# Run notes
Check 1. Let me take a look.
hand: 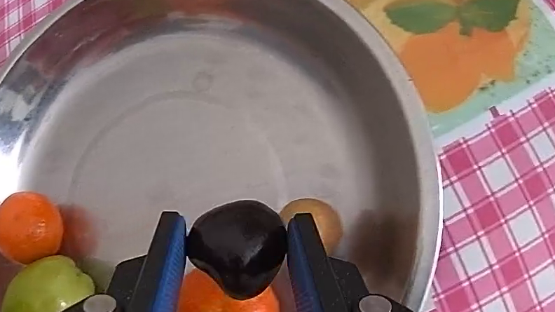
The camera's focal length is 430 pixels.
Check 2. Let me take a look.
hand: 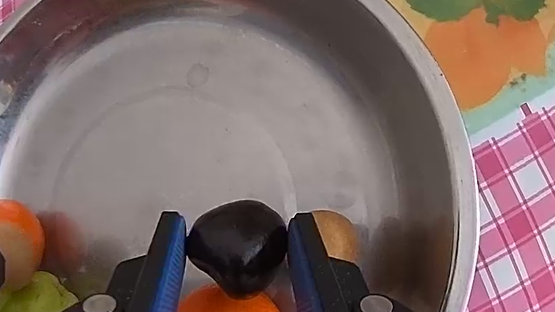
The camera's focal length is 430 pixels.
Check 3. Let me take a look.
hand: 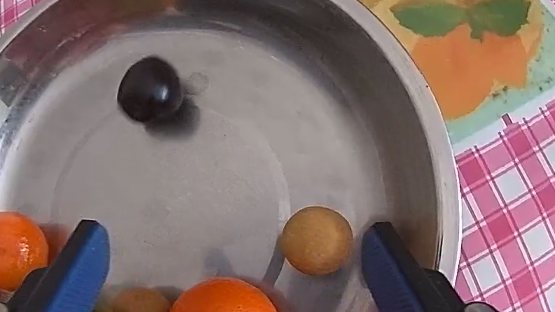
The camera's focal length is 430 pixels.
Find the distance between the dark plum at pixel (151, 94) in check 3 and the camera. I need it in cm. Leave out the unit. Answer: 17.5
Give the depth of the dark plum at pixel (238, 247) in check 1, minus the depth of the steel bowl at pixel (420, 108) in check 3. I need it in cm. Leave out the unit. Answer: -2.0
